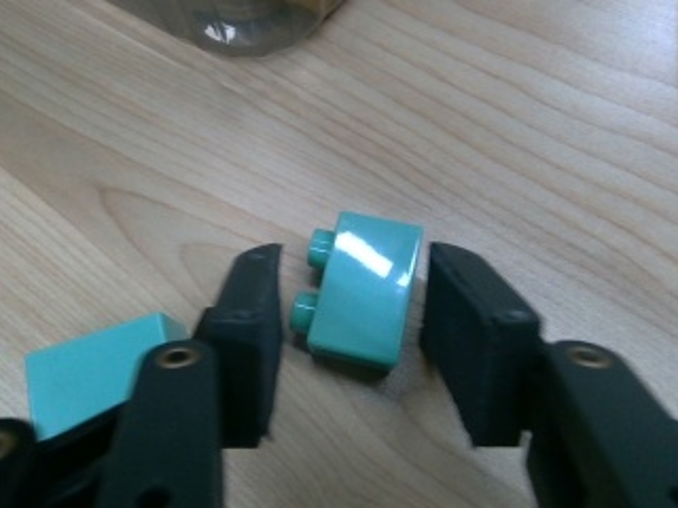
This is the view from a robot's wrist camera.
What's the depth of the teal block at pixel (367, 288) in this frame? (Unit: cm) -> 10.2 cm
How far into the scene is pixel (435, 100), counting from the camera? (Unit: cm) -> 13.4 cm
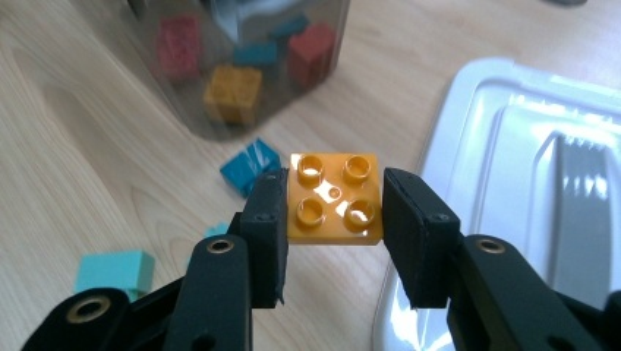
What's the depth of the orange block at pixel (336, 199) in this frame? (Unit: cm) -> 10.2 cm
How far into the scene is pixel (576, 40), counting from the camera? (Unit: cm) -> 26.1 cm
